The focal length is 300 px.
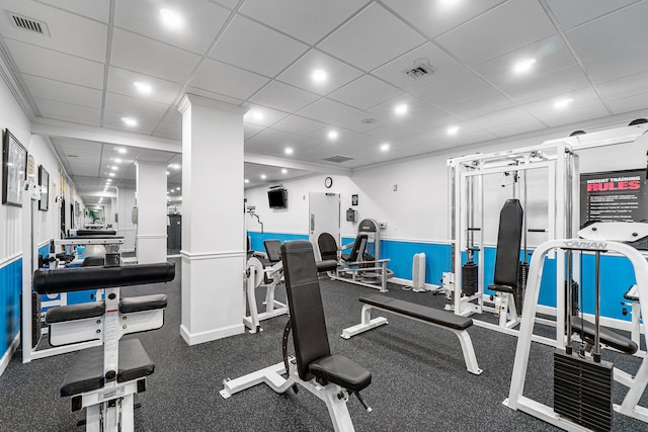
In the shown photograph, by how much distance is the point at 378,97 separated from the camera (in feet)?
10.9

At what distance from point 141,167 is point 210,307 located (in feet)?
15.8

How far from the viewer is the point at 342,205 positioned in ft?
25.8

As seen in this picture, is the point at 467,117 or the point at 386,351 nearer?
the point at 386,351

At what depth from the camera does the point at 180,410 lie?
212 centimetres

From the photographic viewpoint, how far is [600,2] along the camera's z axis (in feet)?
6.07

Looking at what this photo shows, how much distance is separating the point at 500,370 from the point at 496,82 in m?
2.74

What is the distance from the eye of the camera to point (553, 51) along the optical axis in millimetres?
2373

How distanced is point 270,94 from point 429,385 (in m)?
3.21

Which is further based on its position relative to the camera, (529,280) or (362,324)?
(362,324)

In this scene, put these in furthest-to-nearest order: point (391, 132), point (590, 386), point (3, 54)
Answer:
point (391, 132)
point (3, 54)
point (590, 386)

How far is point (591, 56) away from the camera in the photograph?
2438 mm

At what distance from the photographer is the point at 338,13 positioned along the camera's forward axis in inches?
78.5

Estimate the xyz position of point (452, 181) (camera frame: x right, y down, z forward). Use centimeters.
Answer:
(180, -48, 416)

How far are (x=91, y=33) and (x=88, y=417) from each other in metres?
2.53

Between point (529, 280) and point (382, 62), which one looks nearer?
point (529, 280)

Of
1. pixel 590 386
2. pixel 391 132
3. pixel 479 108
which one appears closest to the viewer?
pixel 590 386

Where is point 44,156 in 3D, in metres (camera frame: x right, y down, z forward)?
(-4.73, -1.01, 5.02)

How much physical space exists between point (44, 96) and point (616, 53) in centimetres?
550

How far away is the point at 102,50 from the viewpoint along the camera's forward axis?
7.88 ft

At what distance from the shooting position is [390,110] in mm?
3723

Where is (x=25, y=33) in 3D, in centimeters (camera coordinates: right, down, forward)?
(-219, -134, 218)

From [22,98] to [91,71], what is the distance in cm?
124
